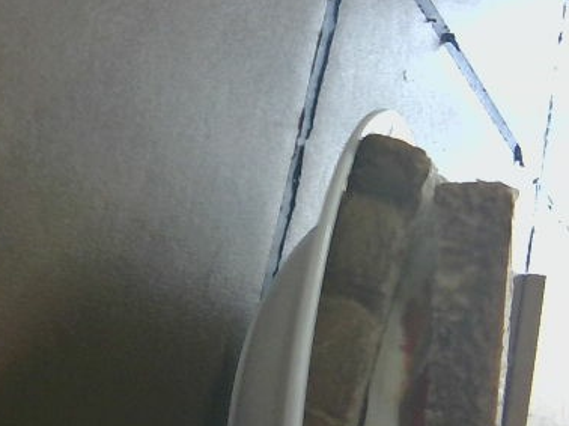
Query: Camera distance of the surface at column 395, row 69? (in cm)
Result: 32.2 cm
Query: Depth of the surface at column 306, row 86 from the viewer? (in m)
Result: 0.252 m
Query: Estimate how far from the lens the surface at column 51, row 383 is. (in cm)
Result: 16.1 cm
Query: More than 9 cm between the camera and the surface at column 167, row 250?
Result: yes
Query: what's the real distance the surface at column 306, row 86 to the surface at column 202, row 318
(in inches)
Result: 3.7 in
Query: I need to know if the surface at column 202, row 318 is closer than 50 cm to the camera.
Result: yes
